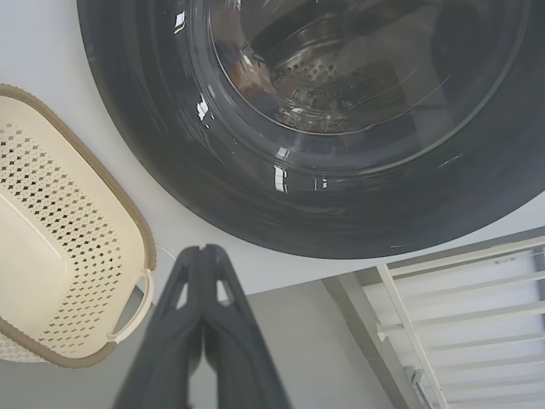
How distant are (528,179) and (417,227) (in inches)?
3.91

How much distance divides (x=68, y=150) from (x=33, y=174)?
0.06 m

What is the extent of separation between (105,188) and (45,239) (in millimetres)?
123

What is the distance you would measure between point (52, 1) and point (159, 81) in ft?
0.41

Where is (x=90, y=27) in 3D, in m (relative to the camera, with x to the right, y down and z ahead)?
(-0.158, -0.156, 0.306)

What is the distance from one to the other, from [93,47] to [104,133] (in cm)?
11.4

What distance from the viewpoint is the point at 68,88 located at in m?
0.38

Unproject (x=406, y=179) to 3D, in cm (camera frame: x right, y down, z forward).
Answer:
(13.0, -2.5, 39.9)

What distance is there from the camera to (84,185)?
1.439 ft

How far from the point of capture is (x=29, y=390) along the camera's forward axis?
42.5 cm

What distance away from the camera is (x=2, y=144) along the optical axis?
1.292 ft

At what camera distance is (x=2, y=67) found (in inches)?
14.27

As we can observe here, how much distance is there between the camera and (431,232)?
39.6cm

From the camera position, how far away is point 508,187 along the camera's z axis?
36.7 centimetres

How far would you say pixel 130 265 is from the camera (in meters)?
0.45

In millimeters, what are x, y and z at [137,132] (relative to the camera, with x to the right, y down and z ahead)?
(-136, -72, 368)

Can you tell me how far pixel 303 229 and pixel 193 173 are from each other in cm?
13.4

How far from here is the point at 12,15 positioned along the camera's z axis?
32.9cm
